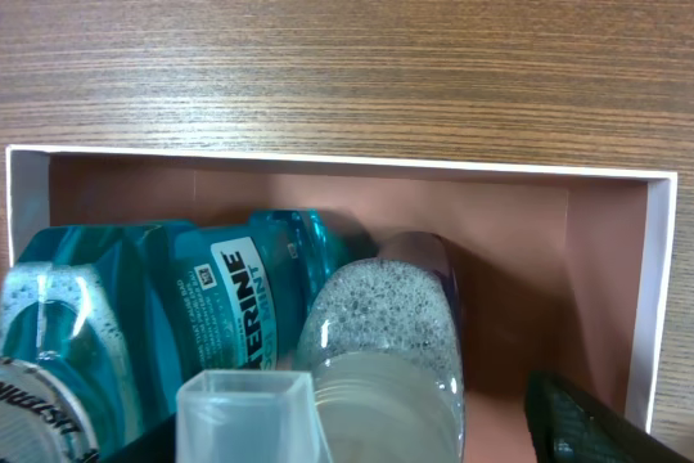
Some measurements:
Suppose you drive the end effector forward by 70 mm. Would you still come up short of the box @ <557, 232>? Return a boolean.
True

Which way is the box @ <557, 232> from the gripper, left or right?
right

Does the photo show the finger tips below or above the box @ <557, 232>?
Below

